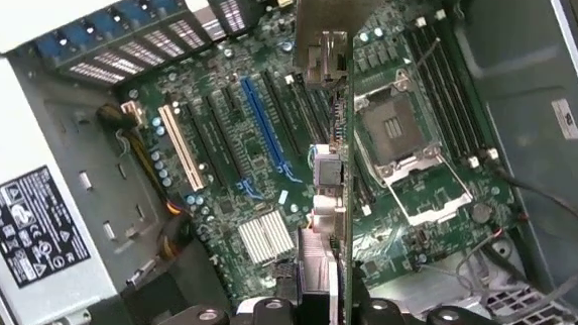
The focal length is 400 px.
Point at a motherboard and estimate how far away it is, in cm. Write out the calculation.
Pixel: (234, 129)
Edge pixels: (265, 15), (384, 281)
Size in pixels = sqrt((384 - 265)**2 + (281 - 15)**2) = 291 px
Physical size ~ 29.1 cm
Distance from the camera = focal length * physical size / size in pixels = 400 * 29.1 / 291 = 40.0 cm
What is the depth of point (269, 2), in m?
0.373
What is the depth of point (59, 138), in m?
0.260
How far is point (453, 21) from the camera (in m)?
0.384
